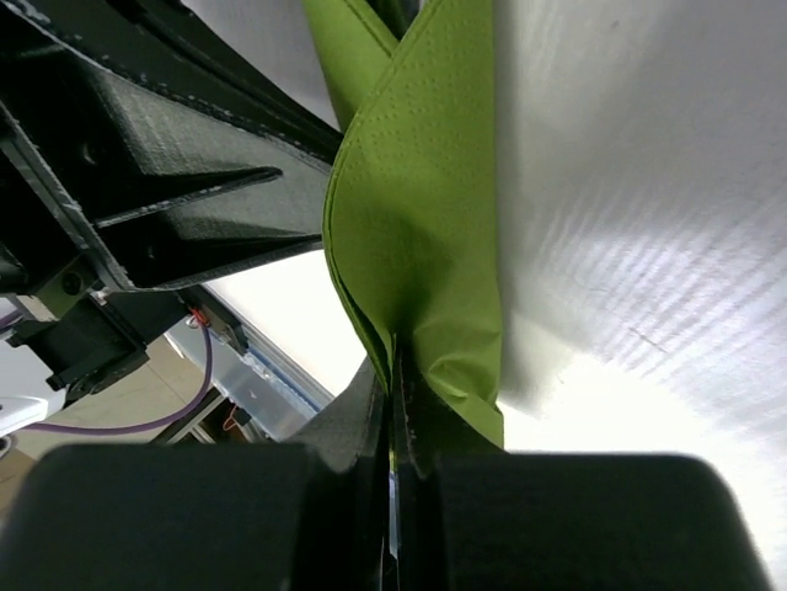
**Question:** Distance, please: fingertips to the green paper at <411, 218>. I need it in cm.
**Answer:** Around 4.9 centimetres, I'd say.

